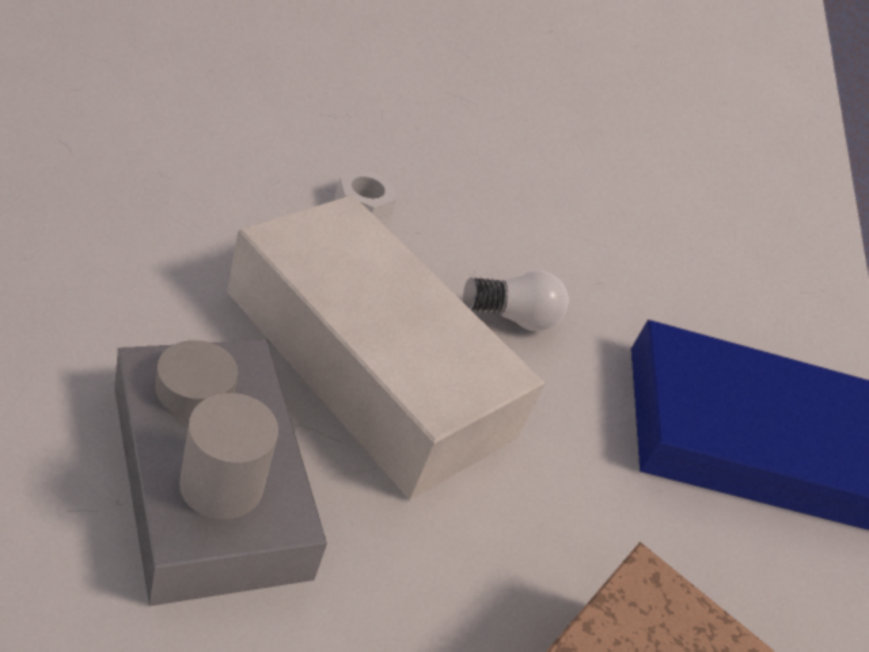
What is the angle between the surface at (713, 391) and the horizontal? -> about 0°
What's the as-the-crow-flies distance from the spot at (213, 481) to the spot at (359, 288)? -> about 8.6 centimeters
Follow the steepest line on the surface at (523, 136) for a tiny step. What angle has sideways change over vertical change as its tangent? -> about 90°
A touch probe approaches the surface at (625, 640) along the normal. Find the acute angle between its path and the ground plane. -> about 90°
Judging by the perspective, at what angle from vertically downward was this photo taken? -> about 48°
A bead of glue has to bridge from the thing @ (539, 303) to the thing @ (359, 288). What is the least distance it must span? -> about 1.8 centimeters
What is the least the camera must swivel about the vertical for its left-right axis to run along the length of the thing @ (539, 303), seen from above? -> about 9°
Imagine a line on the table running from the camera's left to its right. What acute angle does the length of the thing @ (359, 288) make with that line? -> about 48°
